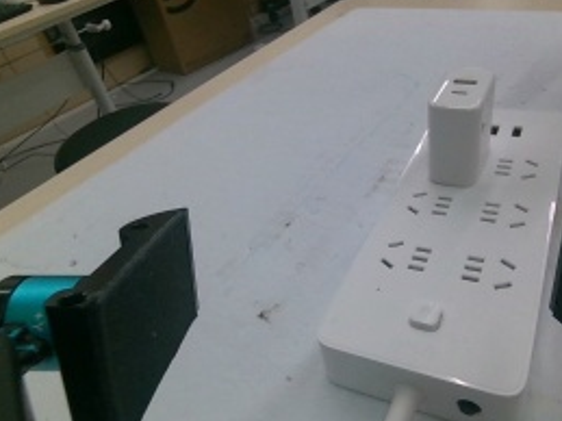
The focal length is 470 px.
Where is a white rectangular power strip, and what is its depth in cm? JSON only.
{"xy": [428, 326], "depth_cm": 19.5}
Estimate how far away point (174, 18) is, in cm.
239.0
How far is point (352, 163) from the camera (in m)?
0.36
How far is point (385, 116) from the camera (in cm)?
40.6
